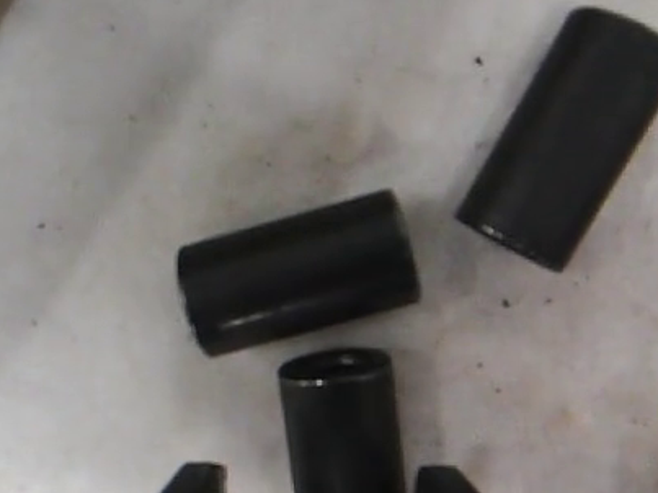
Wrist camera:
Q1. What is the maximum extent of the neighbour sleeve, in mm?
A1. Approximately 35 mm

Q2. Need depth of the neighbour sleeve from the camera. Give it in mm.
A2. Approximately 121 mm

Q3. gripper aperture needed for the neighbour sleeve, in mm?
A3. Approximately 18 mm

